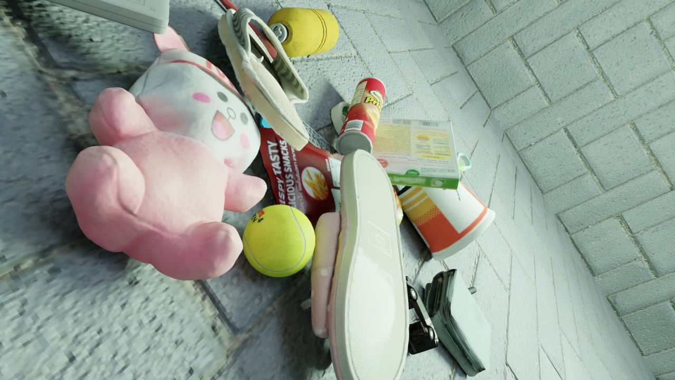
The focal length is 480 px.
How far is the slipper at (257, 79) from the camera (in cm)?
52.9
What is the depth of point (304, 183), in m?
0.541
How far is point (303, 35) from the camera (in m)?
0.694
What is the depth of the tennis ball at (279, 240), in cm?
43.8
